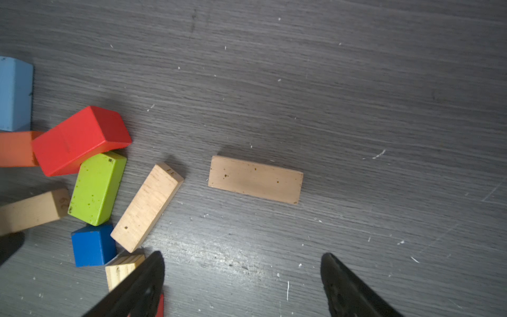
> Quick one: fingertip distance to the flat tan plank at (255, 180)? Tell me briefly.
The flat tan plank at (255, 180) is located 0.058 meters from the end effector's fingertips.
